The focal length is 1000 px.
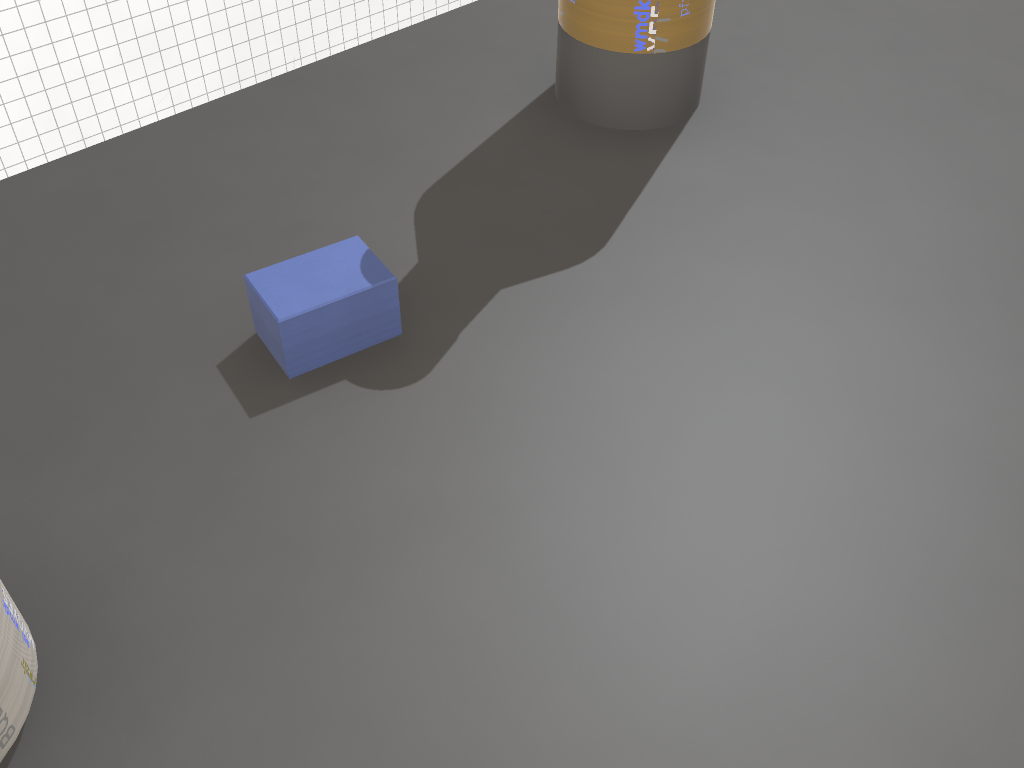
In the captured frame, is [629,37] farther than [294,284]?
Yes

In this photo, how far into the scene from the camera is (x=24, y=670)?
262 millimetres

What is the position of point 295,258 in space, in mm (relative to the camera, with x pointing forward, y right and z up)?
(370, -80, 47)

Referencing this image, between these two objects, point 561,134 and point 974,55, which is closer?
point 561,134

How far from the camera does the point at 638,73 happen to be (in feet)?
1.559

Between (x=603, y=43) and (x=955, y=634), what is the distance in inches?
12.08

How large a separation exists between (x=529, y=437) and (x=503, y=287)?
0.084 meters

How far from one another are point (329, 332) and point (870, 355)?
0.202 metres

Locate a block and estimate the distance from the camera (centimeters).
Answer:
(324, 305), 35.2 centimeters

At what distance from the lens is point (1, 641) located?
0.818 feet

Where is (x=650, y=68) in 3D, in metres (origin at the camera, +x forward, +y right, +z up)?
(0.474, 0.066, 0.150)

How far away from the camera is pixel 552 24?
583mm

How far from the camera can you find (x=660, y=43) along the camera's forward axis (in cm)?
46.6

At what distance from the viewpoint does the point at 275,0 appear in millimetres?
739

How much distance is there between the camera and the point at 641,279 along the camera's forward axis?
1.342ft

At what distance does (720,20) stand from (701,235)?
0.222 m

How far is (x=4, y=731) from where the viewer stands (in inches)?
9.93

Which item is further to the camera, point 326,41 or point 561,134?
point 326,41
